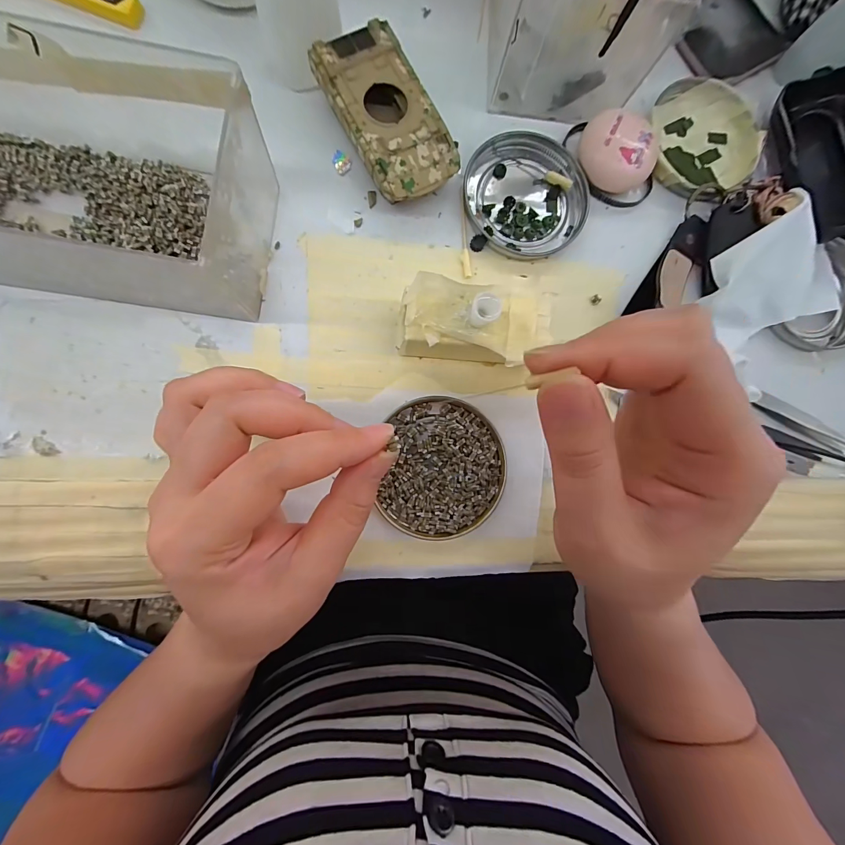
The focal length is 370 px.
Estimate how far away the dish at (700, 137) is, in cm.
25.0
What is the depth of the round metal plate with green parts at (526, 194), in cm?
23.4
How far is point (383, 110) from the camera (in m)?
0.20
